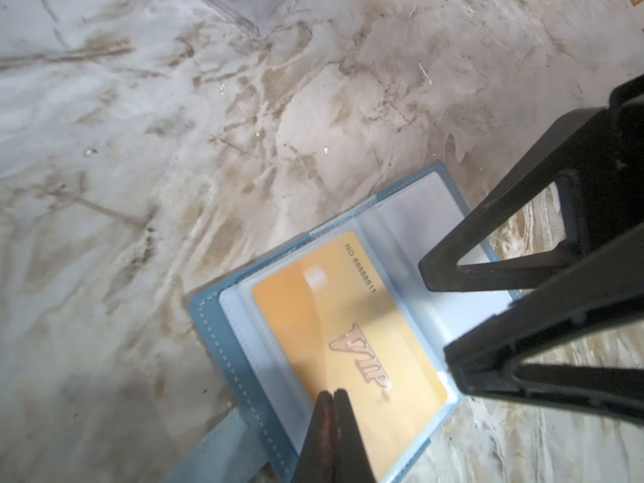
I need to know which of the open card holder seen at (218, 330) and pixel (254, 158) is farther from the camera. pixel (254, 158)
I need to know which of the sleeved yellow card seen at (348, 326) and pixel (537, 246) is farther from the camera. pixel (537, 246)
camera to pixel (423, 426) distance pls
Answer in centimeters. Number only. 11.4
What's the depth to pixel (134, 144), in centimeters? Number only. 12.0
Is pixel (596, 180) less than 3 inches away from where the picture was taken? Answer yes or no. No.
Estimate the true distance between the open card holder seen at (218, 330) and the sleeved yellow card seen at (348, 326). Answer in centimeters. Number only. 5.2
